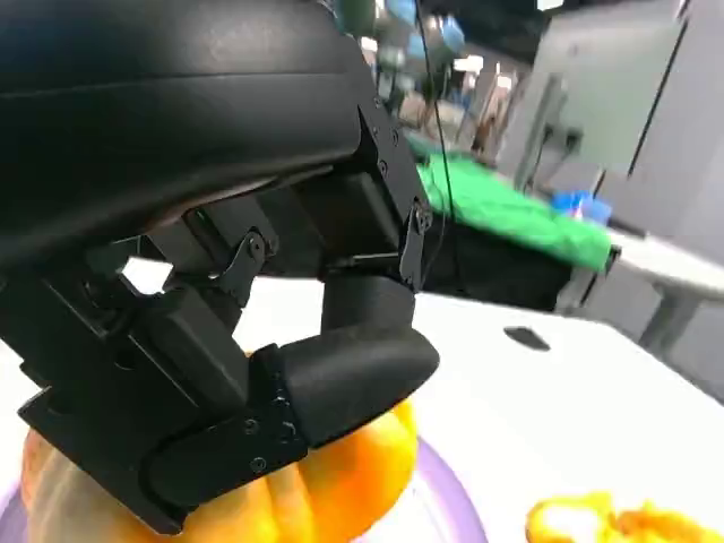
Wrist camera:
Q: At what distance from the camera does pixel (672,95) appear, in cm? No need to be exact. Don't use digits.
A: one hundred ninety centimetres
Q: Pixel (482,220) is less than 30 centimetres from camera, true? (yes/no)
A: no
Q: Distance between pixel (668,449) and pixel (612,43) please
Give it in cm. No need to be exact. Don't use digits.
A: one hundred fourteen centimetres
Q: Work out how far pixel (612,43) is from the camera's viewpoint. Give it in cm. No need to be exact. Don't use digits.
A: one hundred fourteen centimetres
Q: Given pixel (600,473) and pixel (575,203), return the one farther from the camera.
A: pixel (575,203)
